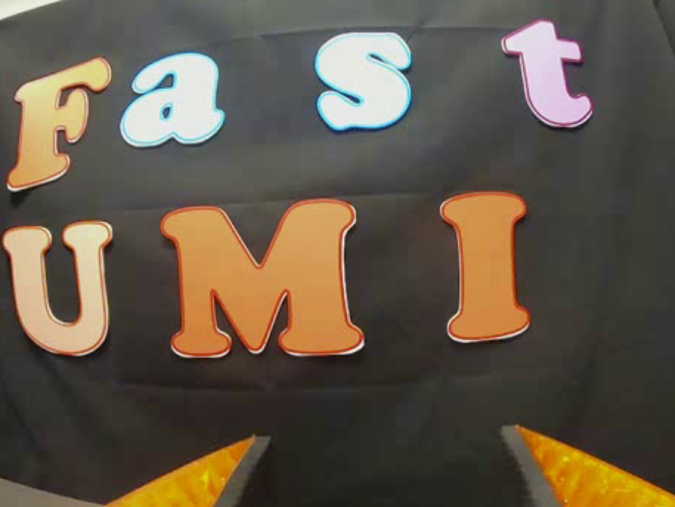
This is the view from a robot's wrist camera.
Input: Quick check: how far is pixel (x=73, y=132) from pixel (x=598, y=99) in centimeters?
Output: 118.6 centimeters.
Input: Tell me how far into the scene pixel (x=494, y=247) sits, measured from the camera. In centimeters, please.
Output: 87.1 centimeters.
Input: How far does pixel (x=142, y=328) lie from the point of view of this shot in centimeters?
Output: 88.4 centimeters.
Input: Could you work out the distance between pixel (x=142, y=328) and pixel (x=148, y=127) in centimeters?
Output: 47.7 centimeters.
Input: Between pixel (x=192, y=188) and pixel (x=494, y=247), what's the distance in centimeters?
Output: 60.2 centimeters.
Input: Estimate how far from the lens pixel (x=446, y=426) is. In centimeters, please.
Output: 84.8 centimeters.
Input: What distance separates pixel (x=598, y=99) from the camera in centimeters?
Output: 88.9 centimeters.
